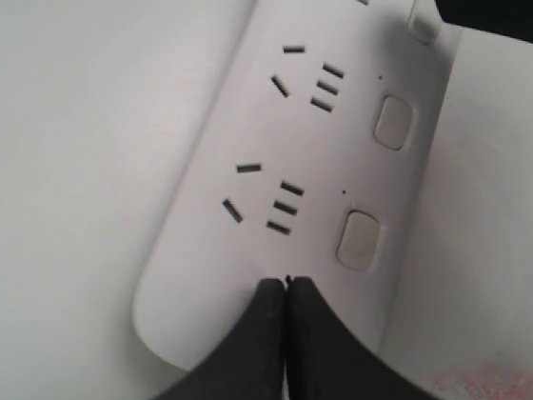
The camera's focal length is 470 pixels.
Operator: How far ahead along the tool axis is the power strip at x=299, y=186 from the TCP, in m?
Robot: Roughly 0.039 metres.
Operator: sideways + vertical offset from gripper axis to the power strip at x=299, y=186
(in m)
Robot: Roughly 0.004 metres right and 0.027 metres up.
